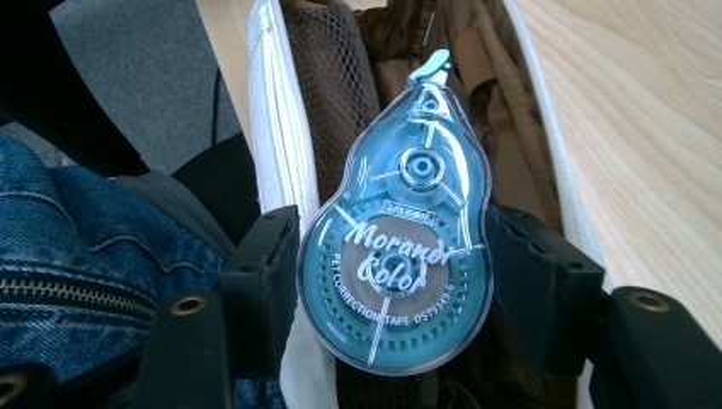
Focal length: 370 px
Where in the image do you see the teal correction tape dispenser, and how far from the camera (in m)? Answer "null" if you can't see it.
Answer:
(397, 244), 0.09 m
